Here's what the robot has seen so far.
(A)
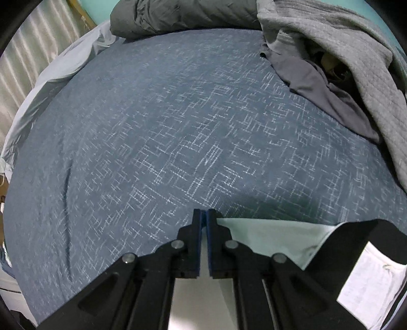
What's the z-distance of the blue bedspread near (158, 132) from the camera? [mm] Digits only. 161
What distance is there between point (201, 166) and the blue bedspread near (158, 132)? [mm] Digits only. 66
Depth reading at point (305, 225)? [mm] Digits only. 94
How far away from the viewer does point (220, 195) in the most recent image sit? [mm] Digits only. 123
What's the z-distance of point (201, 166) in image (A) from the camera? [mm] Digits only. 136
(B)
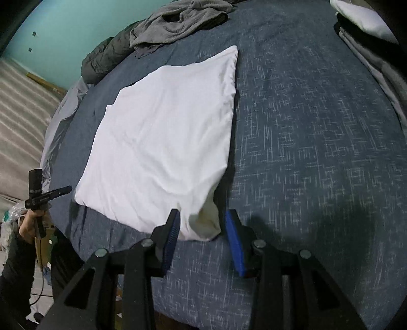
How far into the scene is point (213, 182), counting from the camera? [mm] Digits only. 176
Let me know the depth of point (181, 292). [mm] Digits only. 158
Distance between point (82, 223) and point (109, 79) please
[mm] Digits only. 833
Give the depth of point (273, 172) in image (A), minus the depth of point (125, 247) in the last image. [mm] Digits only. -103
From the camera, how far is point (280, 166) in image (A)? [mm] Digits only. 123
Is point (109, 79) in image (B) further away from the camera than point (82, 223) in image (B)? yes
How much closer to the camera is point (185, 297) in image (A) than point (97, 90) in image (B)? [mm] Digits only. 650
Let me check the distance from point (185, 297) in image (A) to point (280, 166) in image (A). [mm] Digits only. 135
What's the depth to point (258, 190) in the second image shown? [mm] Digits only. 159
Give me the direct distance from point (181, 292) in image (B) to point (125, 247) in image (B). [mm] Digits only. 128
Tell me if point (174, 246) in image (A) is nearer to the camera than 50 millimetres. no
